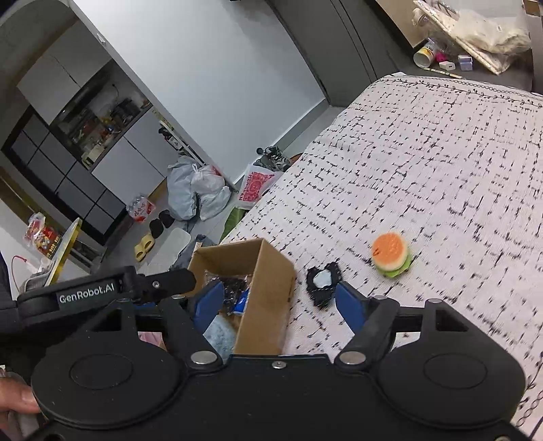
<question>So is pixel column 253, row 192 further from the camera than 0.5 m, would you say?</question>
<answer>yes</answer>
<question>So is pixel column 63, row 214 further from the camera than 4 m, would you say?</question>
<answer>no</answer>
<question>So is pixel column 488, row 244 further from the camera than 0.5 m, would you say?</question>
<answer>no</answer>
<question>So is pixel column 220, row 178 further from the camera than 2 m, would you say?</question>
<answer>no</answer>
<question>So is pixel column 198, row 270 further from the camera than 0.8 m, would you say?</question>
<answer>no</answer>
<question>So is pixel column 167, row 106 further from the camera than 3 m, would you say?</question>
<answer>no</answer>
